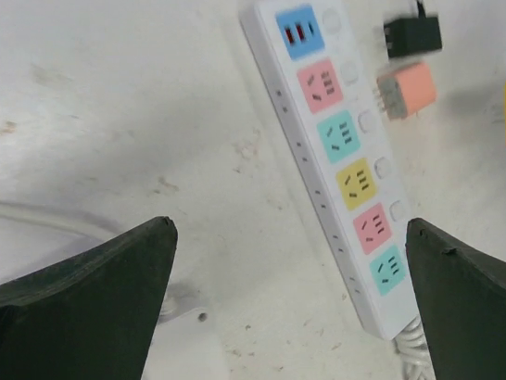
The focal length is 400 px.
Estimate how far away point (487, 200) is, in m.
0.471
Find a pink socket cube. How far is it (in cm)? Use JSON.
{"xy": [372, 225], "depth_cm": 33.9}
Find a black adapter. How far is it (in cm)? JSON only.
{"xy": [412, 32], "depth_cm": 36.2}
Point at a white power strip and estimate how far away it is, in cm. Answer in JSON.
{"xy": [295, 20], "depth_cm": 29.4}
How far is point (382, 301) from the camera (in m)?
0.346
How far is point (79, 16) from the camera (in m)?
0.249
